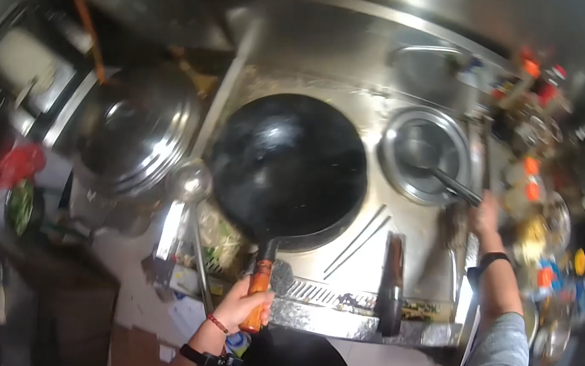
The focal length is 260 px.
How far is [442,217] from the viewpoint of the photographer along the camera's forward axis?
677 millimetres

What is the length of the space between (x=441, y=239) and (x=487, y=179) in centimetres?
23.9

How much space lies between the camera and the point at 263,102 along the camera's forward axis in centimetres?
64.2

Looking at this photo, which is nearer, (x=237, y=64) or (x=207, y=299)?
(x=207, y=299)

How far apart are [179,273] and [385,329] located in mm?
531

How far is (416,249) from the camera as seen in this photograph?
2.095 ft

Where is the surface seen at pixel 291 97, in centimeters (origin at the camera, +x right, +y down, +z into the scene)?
(-0.3, -21.9, 65.5)

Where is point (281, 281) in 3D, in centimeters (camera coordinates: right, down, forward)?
(-2.6, 24.6, 62.3)

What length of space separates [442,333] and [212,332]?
59.0cm

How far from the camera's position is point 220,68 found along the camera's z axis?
101.8 centimetres

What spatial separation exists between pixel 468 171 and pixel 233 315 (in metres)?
0.755

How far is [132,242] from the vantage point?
130.1cm

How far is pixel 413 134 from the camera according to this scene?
2.475 feet

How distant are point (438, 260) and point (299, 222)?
42.8 centimetres

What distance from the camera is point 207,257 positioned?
65.1cm

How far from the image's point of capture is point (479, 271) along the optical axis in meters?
0.403

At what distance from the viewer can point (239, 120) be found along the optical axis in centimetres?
62.7

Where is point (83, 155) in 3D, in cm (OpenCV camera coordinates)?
(-79.1, -9.1, 76.2)

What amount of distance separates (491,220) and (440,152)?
344mm
